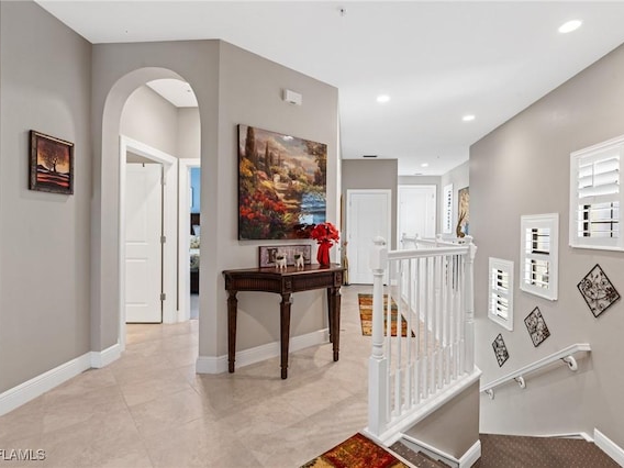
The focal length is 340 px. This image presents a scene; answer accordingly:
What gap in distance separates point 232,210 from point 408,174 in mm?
7522

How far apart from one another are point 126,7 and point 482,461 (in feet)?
13.5

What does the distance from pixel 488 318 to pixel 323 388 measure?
11.8ft

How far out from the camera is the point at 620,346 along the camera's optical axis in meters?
2.55

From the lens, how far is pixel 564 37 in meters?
2.58

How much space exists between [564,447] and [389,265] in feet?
7.18

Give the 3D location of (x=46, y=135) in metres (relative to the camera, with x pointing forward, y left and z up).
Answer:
(2.43, 1.85, 0.69)

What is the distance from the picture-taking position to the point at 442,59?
3.00m

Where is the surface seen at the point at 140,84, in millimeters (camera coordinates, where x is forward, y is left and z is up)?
(3008, 1491, 1305)

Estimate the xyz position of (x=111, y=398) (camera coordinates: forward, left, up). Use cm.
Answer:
(235, 136, -111)

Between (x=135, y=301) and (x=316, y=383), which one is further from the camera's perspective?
(x=135, y=301)

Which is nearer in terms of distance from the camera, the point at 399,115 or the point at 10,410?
the point at 10,410

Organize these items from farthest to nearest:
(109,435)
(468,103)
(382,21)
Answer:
(468,103), (382,21), (109,435)

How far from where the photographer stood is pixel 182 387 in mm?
2515

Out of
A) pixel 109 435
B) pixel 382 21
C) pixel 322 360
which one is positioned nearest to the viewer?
pixel 109 435

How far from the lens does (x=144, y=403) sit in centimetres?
228

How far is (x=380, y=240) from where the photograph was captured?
184 centimetres

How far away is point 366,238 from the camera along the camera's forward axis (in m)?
7.55

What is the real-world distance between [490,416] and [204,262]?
13.9 feet

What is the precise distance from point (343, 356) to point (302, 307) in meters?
0.59

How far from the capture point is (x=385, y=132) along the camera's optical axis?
541 centimetres

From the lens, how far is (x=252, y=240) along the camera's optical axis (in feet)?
9.72

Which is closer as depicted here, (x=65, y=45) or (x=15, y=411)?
(x=15, y=411)
